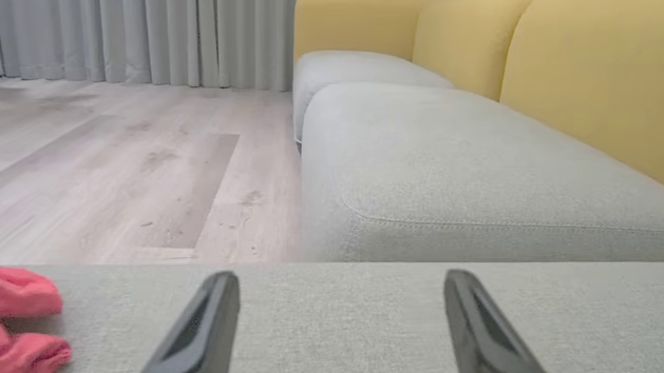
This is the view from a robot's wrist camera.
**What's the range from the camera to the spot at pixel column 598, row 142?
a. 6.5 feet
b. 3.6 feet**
b

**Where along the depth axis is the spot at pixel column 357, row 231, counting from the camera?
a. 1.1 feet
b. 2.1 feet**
b

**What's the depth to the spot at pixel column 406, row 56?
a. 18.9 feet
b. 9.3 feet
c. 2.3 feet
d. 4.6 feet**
b

